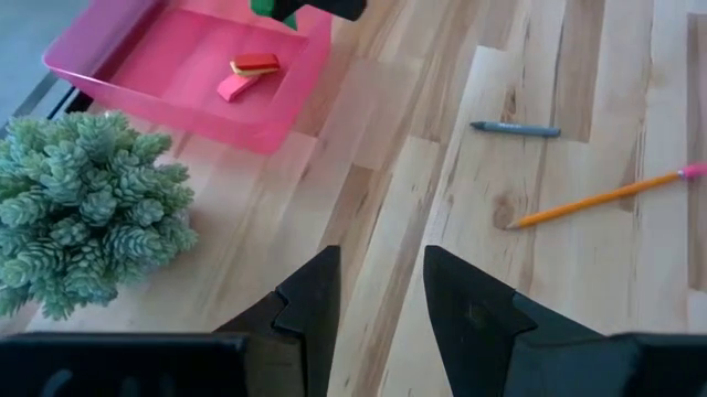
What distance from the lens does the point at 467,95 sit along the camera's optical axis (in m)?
0.39

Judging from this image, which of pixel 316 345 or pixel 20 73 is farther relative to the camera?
pixel 20 73

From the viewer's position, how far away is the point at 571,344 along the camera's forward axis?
4.6cm

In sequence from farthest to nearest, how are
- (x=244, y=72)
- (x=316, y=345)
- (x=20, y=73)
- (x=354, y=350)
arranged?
(x=20, y=73)
(x=244, y=72)
(x=354, y=350)
(x=316, y=345)

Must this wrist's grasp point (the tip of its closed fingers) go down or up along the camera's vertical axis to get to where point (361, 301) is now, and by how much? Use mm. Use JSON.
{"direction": "down", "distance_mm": 68}

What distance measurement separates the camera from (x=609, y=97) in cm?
37.3

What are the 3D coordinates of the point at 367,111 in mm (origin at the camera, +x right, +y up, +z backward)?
(12, 97, -387)

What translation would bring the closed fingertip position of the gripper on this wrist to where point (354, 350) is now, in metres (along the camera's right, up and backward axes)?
(-0.012, -0.104, -0.185)

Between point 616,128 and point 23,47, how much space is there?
69.8 cm

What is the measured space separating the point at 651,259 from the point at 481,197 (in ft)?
0.49

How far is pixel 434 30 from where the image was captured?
0.43 m

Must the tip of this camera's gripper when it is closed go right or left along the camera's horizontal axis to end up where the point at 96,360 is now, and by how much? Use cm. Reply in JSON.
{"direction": "left", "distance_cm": 3.5}

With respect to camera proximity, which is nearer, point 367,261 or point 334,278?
point 334,278

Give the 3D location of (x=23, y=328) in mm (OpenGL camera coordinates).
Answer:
(-300, -114, -320)

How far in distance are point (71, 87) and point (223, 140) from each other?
0.21 m

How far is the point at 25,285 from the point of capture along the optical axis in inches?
8.99

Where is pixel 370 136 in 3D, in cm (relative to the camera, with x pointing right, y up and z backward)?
(1.5, 6.8, -37.4)

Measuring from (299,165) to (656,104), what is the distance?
374 mm

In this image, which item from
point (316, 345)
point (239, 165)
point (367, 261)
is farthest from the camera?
point (239, 165)

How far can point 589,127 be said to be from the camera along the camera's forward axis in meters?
0.36

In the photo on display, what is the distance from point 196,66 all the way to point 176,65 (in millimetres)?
25

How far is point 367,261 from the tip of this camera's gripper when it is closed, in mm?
216

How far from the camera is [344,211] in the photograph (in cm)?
34.4

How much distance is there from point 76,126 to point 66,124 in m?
0.01

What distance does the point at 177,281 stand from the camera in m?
0.33

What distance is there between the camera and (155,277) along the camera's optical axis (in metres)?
0.33

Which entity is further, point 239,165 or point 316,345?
point 239,165
